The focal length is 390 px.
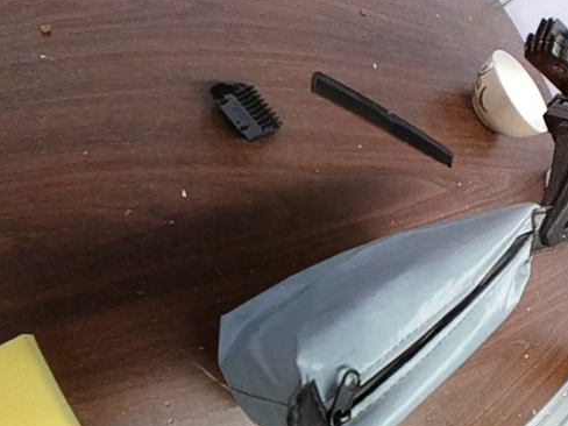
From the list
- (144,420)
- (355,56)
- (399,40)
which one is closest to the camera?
(144,420)

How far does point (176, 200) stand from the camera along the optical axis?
247 mm

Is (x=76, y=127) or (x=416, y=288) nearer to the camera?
(x=416, y=288)

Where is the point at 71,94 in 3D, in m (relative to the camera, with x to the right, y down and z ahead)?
(-0.147, -0.085, 0.238)

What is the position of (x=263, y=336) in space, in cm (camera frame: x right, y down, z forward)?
(-0.7, 4.4, 13.3)

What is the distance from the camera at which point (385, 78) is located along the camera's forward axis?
1.263ft

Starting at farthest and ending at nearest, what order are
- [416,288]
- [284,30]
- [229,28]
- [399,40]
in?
[399,40]
[284,30]
[229,28]
[416,288]

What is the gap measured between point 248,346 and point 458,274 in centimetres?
8.9

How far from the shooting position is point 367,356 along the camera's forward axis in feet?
0.379

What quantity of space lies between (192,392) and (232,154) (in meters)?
0.163

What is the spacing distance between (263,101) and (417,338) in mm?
228

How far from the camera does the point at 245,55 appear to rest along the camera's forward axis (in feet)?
1.029

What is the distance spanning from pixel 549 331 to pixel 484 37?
1.556 ft

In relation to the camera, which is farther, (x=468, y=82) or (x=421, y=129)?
(x=468, y=82)

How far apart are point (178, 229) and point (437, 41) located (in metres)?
0.432

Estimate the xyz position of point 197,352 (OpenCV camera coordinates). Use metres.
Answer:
(-0.053, 0.083, 0.221)

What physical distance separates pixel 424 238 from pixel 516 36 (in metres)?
0.737

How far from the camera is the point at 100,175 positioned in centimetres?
23.1

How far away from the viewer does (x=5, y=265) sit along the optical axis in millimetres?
188

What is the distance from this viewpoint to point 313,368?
10.7cm

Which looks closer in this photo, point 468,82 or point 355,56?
point 355,56

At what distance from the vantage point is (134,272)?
0.221 metres

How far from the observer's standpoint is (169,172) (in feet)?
0.825
